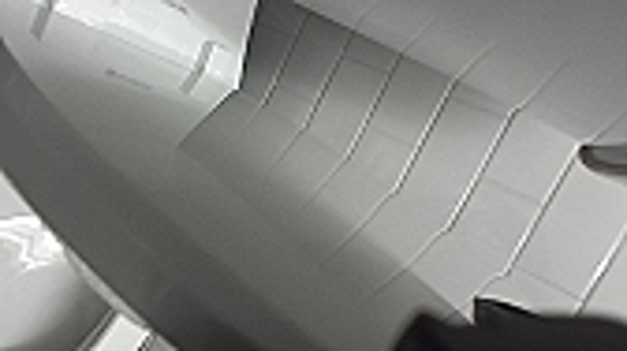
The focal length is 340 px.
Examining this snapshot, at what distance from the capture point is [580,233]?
1.191 ft

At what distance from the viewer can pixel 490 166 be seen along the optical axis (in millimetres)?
396

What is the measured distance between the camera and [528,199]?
382mm

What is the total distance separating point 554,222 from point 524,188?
4.7 cm

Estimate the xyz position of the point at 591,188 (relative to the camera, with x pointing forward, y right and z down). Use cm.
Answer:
(35.9, 30.6, 0.4)

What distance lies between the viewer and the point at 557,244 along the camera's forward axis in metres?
0.370

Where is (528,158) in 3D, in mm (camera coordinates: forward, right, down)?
(381, 251, -30)

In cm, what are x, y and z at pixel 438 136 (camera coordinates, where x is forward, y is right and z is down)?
(42.1, 16.4, -6.1)

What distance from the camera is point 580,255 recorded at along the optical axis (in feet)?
1.190

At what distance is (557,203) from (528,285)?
0.099m

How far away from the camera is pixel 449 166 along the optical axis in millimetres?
414

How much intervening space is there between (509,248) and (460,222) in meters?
0.059

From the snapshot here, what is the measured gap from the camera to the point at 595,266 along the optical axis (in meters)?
0.357

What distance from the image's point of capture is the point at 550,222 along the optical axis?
373 millimetres

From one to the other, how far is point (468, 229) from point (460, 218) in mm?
16

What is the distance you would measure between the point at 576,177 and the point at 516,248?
9.9 centimetres

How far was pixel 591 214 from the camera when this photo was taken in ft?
1.182

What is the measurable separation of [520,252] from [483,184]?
8.6 cm
